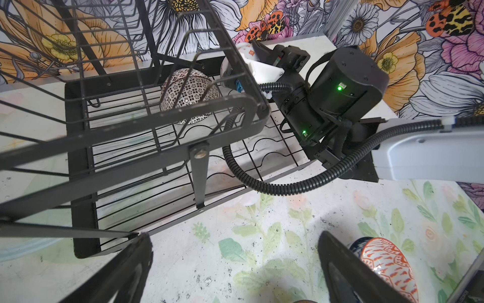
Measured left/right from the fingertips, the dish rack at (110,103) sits 263 millimetres left.
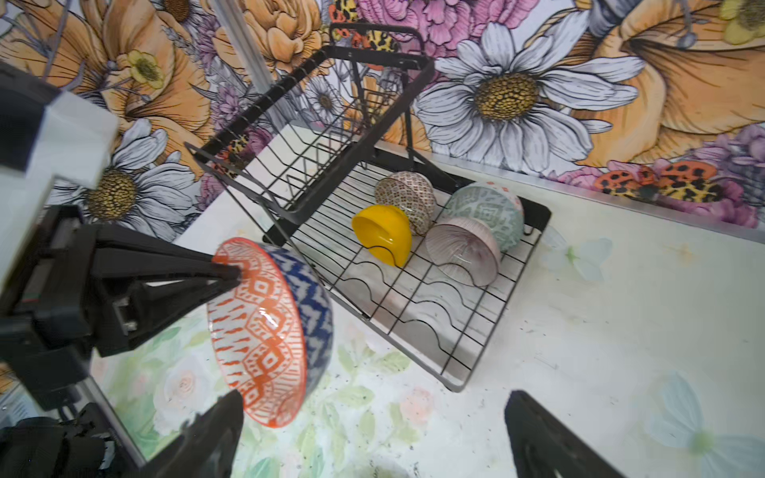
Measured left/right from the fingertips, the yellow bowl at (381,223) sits 14 millimetres right.
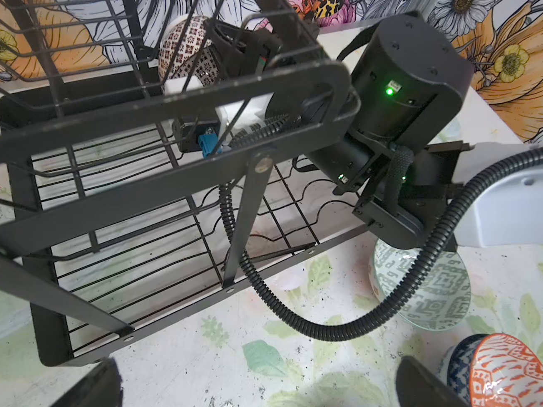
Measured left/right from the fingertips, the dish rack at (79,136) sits 55 millimetres left.
